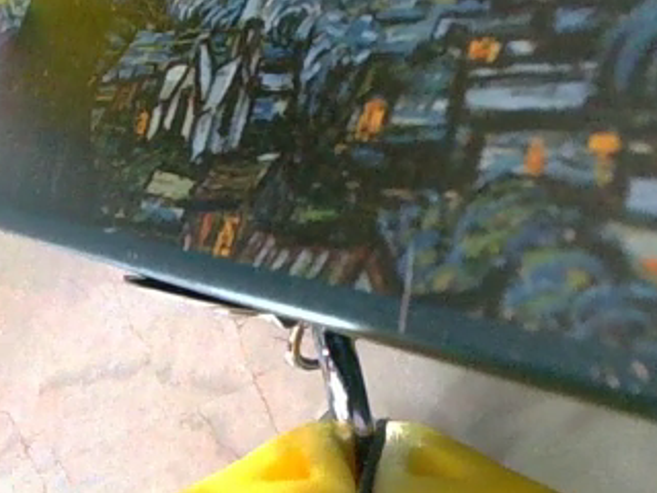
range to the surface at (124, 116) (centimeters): 8.8
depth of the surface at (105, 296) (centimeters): 24.7
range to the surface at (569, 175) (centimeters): 4.2
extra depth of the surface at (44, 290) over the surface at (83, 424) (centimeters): 4.8
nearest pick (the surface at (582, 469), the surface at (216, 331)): surface at (582, 469)
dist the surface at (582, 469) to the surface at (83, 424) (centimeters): 15.9
